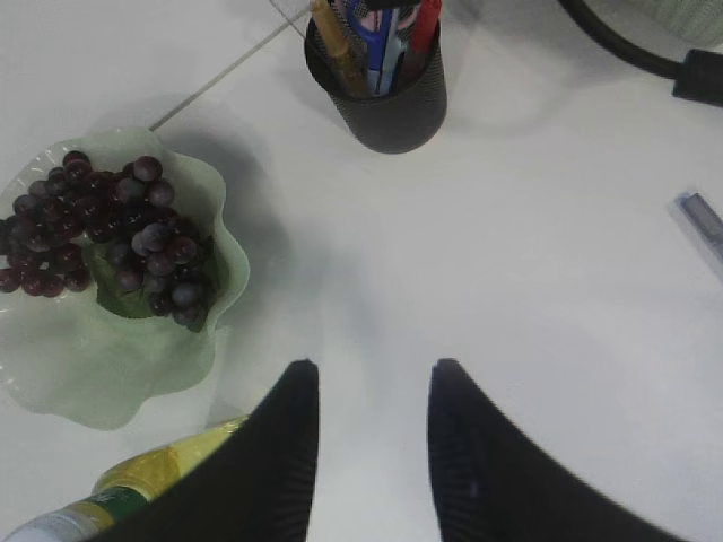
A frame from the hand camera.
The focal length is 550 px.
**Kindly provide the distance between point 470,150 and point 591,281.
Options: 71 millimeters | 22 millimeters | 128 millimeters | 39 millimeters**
128 millimeters

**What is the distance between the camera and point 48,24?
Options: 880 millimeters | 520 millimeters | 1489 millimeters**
520 millimeters

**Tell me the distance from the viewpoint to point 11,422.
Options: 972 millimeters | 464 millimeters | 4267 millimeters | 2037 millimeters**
464 millimeters

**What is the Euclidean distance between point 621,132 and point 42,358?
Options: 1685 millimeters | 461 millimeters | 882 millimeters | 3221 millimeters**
461 millimeters

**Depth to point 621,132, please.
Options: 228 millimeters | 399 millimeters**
399 millimeters

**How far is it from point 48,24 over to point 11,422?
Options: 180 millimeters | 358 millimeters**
358 millimeters

